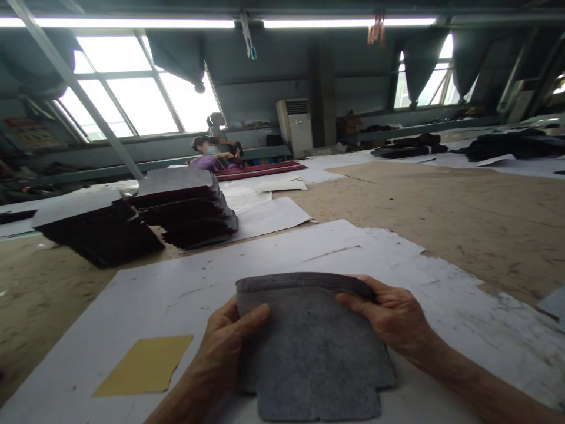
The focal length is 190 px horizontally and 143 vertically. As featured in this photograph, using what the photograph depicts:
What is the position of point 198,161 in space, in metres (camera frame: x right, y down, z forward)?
(-0.652, -0.523, 1.494)

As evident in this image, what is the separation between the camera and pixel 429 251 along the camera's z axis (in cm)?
35.9

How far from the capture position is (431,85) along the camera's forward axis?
14.811ft

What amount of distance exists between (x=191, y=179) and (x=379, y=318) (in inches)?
19.37

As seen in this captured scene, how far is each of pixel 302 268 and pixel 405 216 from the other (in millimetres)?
348

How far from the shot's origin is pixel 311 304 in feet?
0.745

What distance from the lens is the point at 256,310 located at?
21.9 centimetres

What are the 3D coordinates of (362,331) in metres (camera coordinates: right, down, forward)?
(0.091, 0.180, 0.210)

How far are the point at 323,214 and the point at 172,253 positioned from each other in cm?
45.2

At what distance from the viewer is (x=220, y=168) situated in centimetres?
180.1

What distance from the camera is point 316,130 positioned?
3.820m

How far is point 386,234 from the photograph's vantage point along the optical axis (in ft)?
1.429

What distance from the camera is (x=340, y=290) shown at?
21.4 centimetres

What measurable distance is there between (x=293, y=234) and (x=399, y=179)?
0.627 m

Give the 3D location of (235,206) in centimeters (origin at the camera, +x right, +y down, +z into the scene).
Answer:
(-19.0, -3.1, 78.0)

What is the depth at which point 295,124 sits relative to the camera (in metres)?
3.886

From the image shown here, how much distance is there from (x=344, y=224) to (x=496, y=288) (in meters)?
0.306
